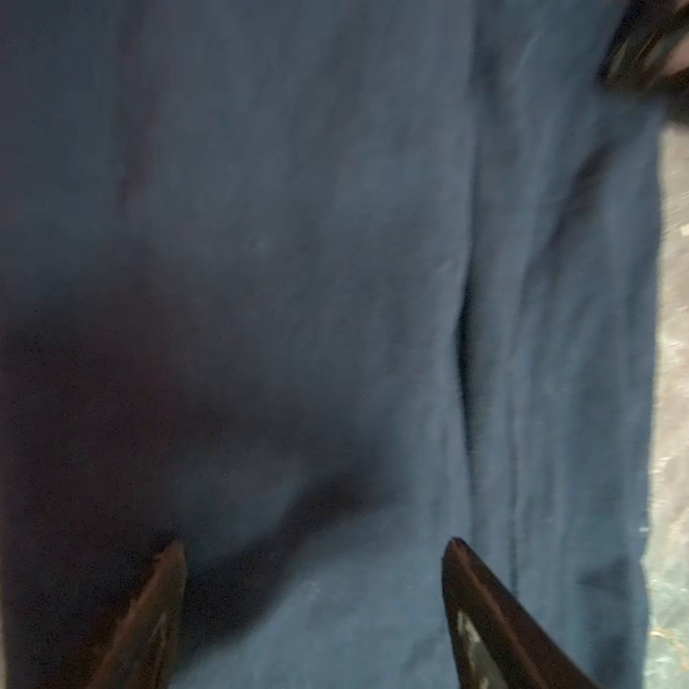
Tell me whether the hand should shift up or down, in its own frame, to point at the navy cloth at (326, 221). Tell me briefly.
Move up.
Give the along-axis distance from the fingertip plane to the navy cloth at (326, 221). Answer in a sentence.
Depth-wise, along the approach, the navy cloth at (326, 221) lies in front of the fingers by 1.9 inches.
